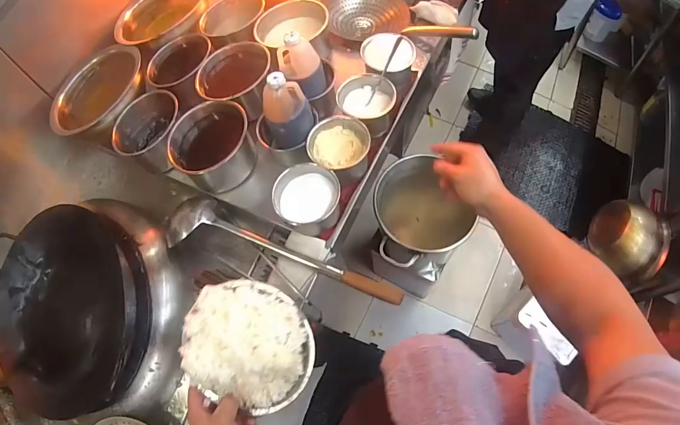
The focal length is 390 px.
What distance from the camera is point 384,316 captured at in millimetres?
1444

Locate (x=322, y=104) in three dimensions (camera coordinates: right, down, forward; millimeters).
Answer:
(-41, -243, 844)

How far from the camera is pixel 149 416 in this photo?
66.4 centimetres

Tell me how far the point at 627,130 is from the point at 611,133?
0.311ft

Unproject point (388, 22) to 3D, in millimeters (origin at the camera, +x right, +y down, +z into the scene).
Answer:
(125, -540, 988)

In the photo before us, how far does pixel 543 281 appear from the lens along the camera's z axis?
1.300 feet

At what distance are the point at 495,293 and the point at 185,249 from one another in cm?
115.6

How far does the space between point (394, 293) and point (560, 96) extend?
68.29 inches

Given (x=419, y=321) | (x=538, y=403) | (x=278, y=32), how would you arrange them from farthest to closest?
(x=419, y=321) → (x=278, y=32) → (x=538, y=403)

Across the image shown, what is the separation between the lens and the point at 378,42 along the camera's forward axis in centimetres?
79.8

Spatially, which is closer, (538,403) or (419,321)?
(538,403)

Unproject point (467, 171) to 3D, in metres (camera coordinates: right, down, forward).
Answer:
(0.171, -0.059, 0.500)

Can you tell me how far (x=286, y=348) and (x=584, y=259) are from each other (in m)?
0.357

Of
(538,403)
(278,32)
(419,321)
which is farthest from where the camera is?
(419,321)

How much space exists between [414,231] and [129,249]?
0.704m

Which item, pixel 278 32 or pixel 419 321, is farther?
pixel 419 321

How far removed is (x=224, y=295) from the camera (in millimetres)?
447

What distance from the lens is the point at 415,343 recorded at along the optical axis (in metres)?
0.303

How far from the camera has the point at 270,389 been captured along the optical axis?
42.3 cm

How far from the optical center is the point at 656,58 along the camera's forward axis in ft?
4.857

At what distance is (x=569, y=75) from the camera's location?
182.5 centimetres

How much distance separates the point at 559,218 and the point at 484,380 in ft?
4.894
